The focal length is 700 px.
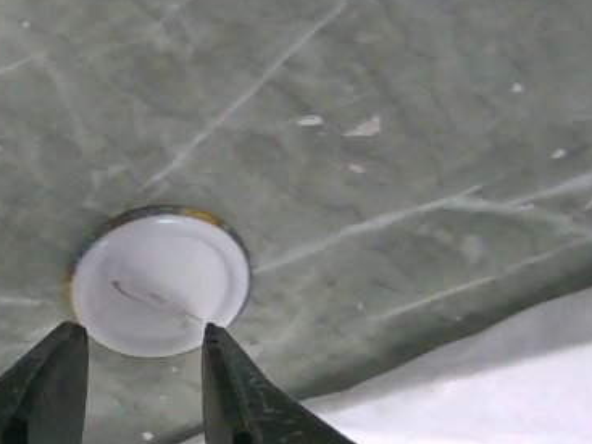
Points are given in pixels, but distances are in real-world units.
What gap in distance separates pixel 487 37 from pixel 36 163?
0.312 feet

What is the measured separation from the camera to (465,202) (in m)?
0.174

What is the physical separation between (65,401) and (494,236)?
4.51 inches

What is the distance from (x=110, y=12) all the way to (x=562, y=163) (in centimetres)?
11.0

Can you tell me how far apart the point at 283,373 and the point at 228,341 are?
0.206 feet

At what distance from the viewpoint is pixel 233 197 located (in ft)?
0.505

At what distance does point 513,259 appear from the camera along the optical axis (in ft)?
0.619

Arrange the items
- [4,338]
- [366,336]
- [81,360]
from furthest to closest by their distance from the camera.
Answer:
[366,336]
[4,338]
[81,360]

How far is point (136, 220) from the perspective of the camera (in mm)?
147

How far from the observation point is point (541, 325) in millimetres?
179

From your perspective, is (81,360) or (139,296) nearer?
(81,360)

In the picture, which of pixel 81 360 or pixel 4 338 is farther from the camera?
pixel 4 338

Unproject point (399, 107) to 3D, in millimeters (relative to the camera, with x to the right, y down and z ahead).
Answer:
(21, -24, 154)

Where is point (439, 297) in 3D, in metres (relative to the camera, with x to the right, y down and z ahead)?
(0.036, 0.020, 0.189)

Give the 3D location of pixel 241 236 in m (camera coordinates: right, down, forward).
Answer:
(-0.013, 0.003, 0.160)

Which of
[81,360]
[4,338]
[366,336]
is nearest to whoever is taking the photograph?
[81,360]

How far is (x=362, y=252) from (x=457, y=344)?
3.6 cm

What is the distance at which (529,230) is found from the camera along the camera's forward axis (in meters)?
0.185

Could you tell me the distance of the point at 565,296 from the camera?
20.2cm

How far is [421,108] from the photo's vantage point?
15.6 cm

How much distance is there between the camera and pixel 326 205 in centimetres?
16.2

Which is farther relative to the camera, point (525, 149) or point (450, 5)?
point (525, 149)

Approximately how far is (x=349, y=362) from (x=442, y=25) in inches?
3.59
